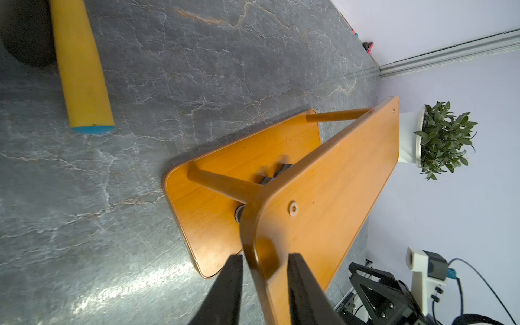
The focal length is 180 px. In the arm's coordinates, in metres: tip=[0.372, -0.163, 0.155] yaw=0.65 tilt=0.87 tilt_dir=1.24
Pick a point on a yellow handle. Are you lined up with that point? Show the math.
Yellow handle: pixel (85, 94)
Where the gripper would land, going straight down: (262, 263)
Gap right in the picture ≈ -0.063 m
Gap up in the picture ≈ 0.093 m
Picture right, in the arm's axes = (cos(yaw), sin(yaw)) = (cos(0.65), sin(0.65)) = (0.796, 0.605)
Picture up, in the arm's axes = (-sin(yaw), cos(yaw)) = (-0.605, 0.796)
Move = gap right * picture right + gap up * picture up = -0.063 * (0.796, 0.605) + 0.093 * (-0.605, 0.796) = (-0.106, 0.036) m
Goal = tip + move = (0.372, -0.163) + (-0.106, 0.036) = (0.266, -0.127) m
Distance to move = sqrt((-0.106)^2 + 0.036^2) = 0.112 m
Lined up (within 0.02 m)? 0.112 >= 0.02, so no
